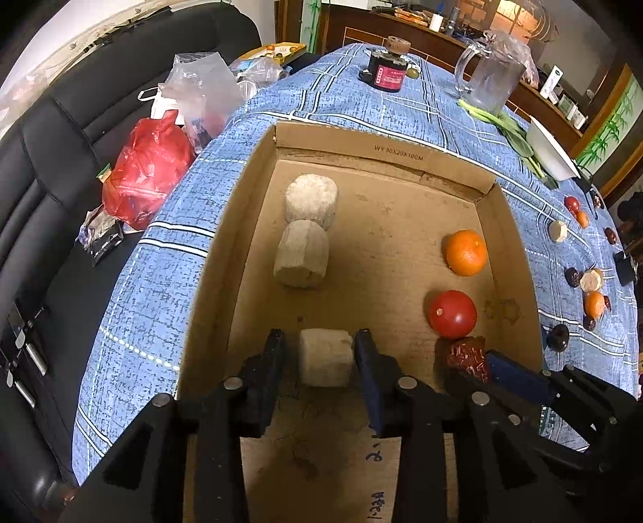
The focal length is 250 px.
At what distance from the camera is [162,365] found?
111mm

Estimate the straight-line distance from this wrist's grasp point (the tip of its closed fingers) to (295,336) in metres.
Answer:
0.014

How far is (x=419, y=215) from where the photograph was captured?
0.183 meters

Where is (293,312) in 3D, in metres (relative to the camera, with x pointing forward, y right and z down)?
(0.138, -0.016, 0.023)

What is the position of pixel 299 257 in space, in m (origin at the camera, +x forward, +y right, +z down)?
(0.124, -0.011, -0.007)

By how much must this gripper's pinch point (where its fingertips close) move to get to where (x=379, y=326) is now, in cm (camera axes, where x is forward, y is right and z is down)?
(1.0, 3.5, -0.2)

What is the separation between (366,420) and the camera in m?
0.116

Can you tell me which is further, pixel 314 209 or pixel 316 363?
pixel 314 209

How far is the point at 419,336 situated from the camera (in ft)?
0.461

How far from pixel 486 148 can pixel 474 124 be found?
6.2 centimetres

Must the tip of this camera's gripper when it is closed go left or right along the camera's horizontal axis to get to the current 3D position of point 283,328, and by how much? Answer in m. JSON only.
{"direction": "left", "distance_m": 0.020}

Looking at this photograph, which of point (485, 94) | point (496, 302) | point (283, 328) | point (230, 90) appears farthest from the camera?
point (230, 90)

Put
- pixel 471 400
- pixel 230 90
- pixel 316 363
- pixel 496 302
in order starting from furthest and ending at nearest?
pixel 230 90
pixel 496 302
pixel 316 363
pixel 471 400

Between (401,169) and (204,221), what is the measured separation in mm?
161

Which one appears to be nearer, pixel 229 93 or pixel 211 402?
pixel 211 402

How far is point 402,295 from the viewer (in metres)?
0.151

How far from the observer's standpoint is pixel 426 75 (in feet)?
1.152

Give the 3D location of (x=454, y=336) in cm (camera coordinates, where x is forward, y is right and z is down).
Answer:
(12.7, 7.8, 3.8)

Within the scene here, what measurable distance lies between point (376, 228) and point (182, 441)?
0.544 ft

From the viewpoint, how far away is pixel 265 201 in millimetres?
169

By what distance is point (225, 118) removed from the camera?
1.675 feet

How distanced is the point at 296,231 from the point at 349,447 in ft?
0.402

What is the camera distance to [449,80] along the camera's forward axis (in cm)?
36.5

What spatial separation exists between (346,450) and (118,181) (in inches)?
22.43

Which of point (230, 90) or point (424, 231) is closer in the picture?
point (424, 231)

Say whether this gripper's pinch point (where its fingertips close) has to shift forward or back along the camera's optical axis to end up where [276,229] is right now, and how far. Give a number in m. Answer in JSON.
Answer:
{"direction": "forward", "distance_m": 0.030}

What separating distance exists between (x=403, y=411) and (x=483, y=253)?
134 mm
